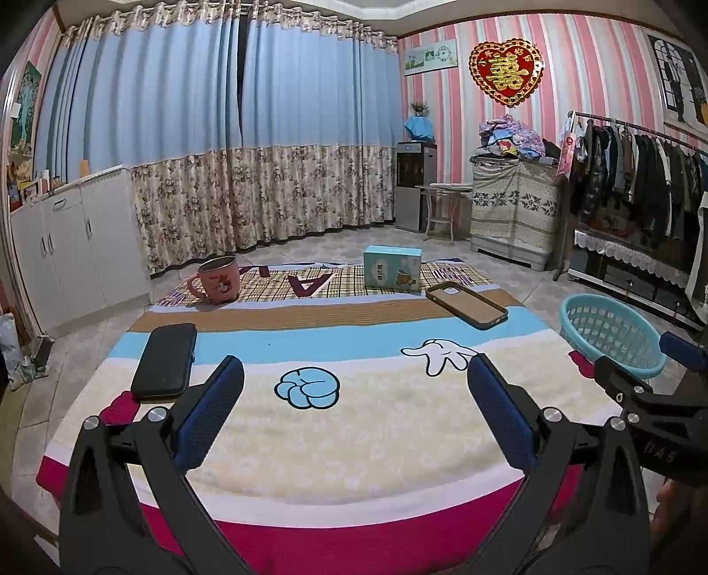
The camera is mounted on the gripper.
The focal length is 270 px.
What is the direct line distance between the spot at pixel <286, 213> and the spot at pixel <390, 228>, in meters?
1.24 m.
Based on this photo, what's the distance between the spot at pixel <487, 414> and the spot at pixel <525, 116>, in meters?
2.86 m.
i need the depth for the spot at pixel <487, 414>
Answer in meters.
0.08 m.
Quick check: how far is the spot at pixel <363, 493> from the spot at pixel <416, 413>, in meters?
0.10 m.
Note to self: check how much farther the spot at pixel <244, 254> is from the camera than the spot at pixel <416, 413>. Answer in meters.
2.11 m.
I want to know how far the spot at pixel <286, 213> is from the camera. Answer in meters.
2.56 m.
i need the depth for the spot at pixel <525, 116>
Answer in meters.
1.86 m.
